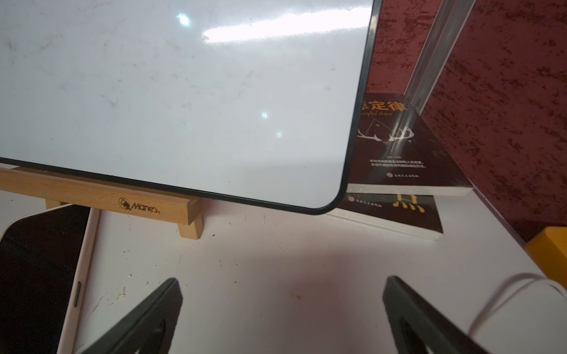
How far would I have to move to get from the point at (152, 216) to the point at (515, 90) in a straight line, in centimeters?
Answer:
roughly 44.3 cm
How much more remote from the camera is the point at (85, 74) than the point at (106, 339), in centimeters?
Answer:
roughly 10.2 cm
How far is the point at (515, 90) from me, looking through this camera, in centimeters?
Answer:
roughly 27.9 cm
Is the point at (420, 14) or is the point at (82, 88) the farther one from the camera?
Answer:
the point at (420, 14)
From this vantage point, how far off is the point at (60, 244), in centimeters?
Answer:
roughly 20.3 cm
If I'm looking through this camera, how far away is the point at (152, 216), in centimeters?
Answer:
roughly 17.5 cm
